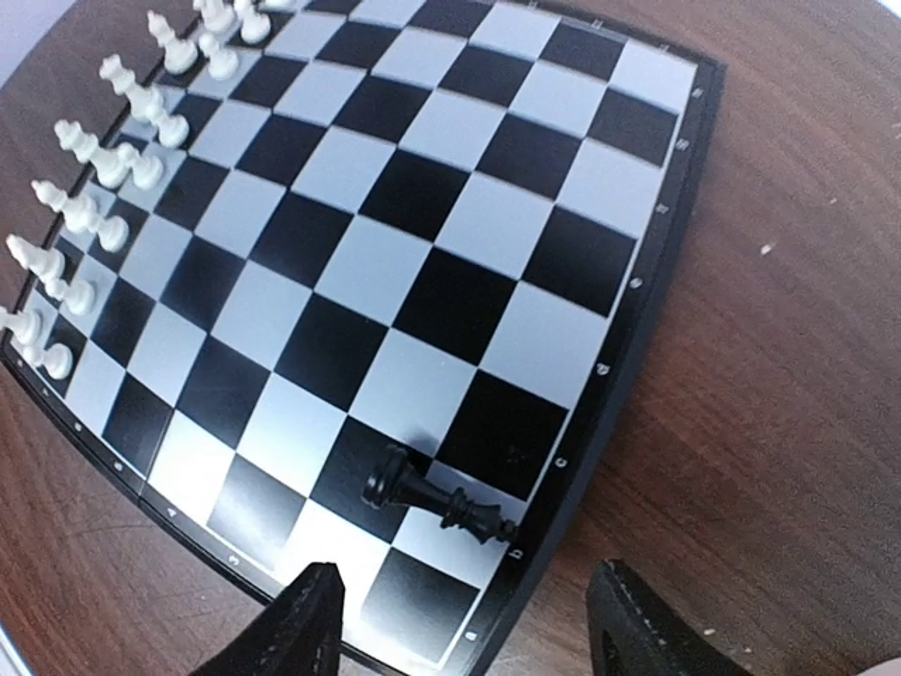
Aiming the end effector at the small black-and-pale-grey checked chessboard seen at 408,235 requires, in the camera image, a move up.
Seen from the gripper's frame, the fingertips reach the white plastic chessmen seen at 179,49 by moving 14.8 cm to the left, 14.8 cm up and 17.1 cm forward.
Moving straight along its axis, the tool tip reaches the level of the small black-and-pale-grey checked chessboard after 9.9 cm.
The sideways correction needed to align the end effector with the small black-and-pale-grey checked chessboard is 1.9 cm to the left.
